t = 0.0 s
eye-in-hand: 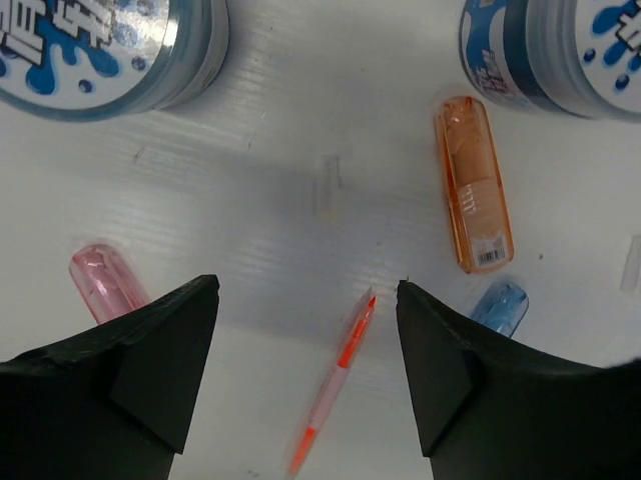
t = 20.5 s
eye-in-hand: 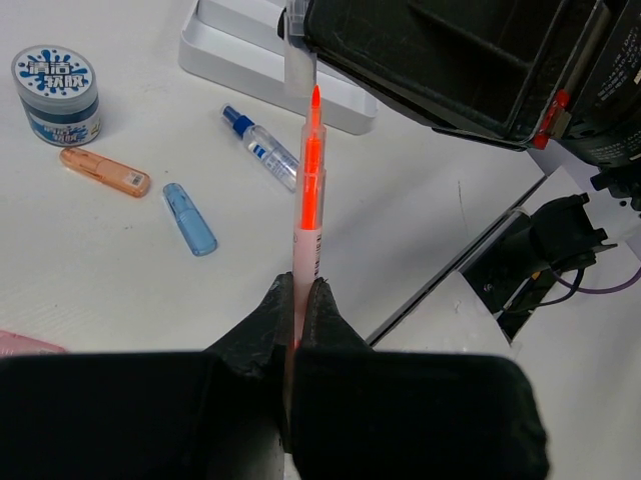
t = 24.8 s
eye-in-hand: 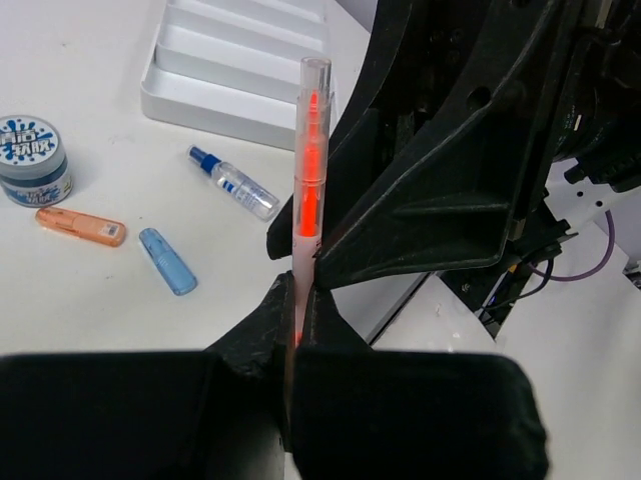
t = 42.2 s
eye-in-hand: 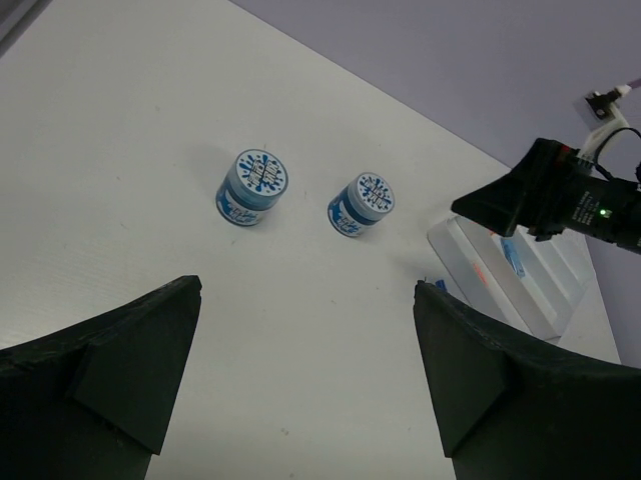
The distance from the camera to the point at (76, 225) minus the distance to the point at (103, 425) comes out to 12 in.
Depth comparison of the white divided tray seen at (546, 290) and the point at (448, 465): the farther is the white divided tray seen at (546, 290).
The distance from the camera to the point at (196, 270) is 17 in.
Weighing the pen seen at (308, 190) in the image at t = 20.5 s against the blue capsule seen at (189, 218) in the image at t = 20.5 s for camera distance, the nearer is the pen.
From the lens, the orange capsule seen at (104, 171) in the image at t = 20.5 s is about 15 in away.
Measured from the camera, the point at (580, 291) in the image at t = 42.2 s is 30 in away.
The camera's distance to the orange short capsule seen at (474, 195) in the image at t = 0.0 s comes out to 7 in.
